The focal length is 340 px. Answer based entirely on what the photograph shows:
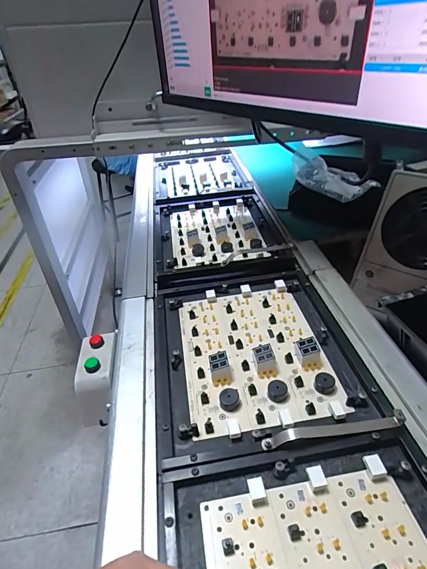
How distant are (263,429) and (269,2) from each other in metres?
0.49

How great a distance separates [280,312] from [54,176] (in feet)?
3.18

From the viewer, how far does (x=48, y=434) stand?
3.791 ft

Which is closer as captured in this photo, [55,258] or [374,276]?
[374,276]

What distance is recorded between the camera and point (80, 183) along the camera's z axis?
1153mm

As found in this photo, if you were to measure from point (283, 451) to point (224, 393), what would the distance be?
8.1cm

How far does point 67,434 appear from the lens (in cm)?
114.1

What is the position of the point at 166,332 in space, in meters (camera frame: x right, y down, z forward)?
(-0.063, 0.064, 0.457)

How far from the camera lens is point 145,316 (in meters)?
0.48

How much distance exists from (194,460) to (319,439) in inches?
4.58

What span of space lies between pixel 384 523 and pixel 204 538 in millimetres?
143

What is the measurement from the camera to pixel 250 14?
0.45 metres

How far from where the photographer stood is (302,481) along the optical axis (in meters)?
0.30

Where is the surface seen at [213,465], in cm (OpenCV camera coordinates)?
(0.0, 16.2, 30.8)

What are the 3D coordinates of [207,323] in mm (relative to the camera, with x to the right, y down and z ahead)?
(-8, 53, 471)

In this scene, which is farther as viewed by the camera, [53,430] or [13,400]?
[13,400]

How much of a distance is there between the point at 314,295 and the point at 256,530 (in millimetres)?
300

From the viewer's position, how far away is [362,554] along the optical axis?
25.8cm

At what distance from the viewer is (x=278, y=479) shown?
0.30 meters

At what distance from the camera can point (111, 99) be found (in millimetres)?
723

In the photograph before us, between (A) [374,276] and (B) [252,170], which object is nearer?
(A) [374,276]

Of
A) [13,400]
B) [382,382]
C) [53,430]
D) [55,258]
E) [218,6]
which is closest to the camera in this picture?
[382,382]

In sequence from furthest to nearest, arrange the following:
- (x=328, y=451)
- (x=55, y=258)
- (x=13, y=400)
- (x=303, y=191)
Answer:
(x=13, y=400) → (x=55, y=258) → (x=303, y=191) → (x=328, y=451)
